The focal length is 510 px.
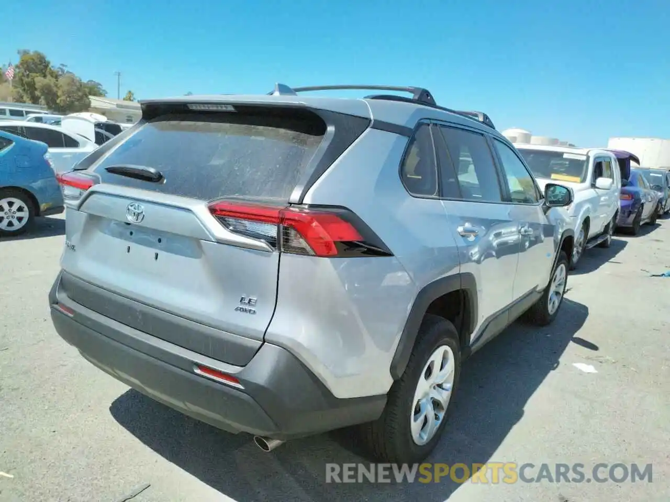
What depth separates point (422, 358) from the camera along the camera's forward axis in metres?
2.50

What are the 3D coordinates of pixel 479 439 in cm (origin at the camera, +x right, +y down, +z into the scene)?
(88, 115, 310)

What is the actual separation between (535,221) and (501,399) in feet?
4.72

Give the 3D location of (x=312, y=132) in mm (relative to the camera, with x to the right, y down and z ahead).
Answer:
(-99, -515, 2209)

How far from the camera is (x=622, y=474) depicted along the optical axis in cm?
288

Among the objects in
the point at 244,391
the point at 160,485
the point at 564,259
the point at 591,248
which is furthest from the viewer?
the point at 591,248

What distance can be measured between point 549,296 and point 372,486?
3.23 m

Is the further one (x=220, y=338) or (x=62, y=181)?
(x=62, y=181)

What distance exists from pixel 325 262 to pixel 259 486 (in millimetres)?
1295

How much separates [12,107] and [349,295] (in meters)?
36.7

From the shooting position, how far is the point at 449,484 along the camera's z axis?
267 centimetres

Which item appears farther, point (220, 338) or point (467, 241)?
point (467, 241)

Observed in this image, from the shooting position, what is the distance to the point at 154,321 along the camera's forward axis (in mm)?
2234

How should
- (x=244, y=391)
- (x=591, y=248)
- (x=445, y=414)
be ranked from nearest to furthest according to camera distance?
(x=244, y=391) < (x=445, y=414) < (x=591, y=248)

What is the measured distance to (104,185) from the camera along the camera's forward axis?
8.27ft

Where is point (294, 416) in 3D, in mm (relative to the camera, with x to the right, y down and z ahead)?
(-158, 654, 2008)

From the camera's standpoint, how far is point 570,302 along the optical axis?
6.30 metres

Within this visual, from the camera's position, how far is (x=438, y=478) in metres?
2.71

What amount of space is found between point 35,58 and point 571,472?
68789mm

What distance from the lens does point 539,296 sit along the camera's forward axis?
14.9 feet

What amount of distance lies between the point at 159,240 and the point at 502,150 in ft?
9.11

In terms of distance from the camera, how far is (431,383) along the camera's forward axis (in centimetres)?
271

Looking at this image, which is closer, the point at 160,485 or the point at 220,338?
the point at 220,338
